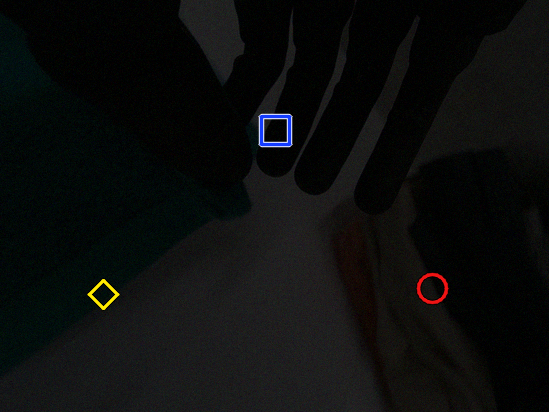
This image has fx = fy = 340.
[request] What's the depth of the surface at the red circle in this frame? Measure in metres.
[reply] 0.232
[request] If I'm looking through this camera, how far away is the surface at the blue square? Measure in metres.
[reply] 0.131
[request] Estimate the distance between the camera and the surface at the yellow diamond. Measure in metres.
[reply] 0.161
